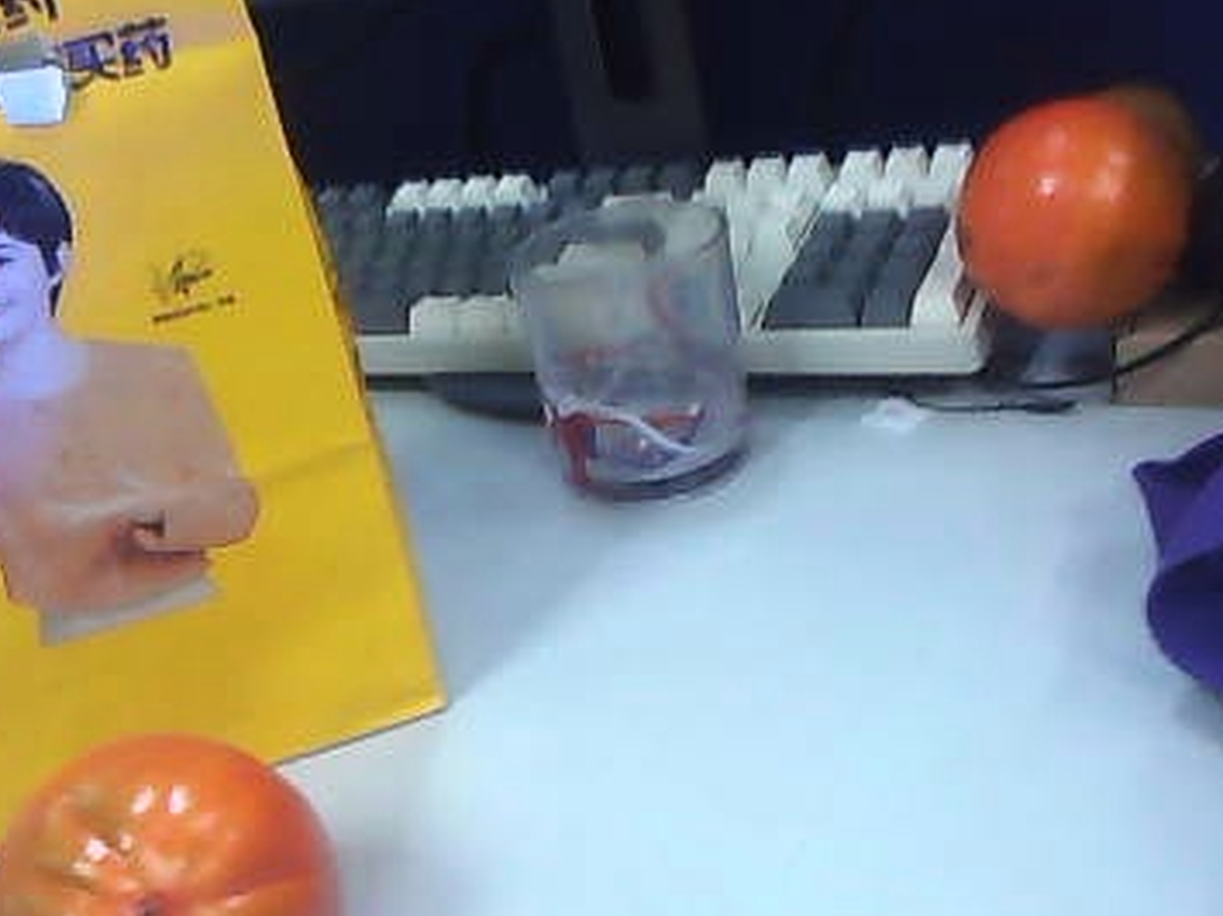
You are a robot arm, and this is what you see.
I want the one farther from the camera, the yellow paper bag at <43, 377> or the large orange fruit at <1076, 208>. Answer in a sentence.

The large orange fruit, it's more distant.

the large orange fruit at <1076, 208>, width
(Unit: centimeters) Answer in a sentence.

My estimate is 7.5 cm.

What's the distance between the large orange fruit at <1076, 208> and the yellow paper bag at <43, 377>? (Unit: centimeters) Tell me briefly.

approx 33.2 cm

